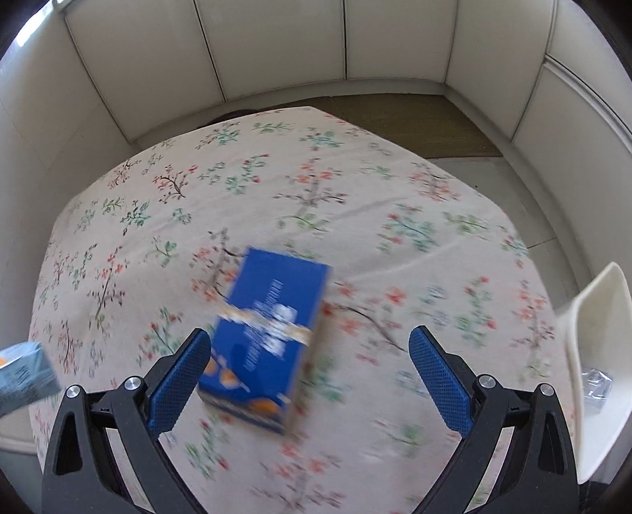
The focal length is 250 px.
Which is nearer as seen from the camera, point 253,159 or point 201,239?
point 201,239

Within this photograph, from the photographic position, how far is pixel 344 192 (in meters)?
0.20

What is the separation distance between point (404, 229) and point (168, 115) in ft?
2.76

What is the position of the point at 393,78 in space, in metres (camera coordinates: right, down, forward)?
(0.273, -0.624, 0.669)

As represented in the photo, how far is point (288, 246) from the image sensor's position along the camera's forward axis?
0.17 meters

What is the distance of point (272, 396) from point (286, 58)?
31.75 inches

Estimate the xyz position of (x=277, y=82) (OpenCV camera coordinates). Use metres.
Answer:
(-0.119, -0.551, 0.635)

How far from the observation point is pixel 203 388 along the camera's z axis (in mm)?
117

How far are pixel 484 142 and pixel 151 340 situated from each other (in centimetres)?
93.3

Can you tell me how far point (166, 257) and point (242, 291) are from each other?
0.08 meters

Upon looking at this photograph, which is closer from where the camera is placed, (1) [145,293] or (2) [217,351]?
(2) [217,351]

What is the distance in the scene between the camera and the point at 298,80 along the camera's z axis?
642 millimetres

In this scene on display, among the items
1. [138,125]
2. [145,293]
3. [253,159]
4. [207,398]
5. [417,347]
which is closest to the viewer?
[417,347]

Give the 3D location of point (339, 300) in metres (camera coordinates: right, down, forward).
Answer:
(0.015, 0.027, 0.155)

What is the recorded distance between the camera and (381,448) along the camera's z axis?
0.358 feet

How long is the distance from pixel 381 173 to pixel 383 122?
57.1 centimetres

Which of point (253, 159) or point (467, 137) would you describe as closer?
point (253, 159)

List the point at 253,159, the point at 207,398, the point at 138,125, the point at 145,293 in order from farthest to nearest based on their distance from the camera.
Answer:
the point at 138,125 > the point at 253,159 > the point at 145,293 > the point at 207,398

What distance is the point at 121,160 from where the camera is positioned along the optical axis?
59.8 cm

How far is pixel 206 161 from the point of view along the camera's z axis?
8.49 inches

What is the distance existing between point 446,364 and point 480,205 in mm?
179

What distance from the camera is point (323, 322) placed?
149mm

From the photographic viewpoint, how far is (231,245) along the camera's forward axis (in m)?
0.17
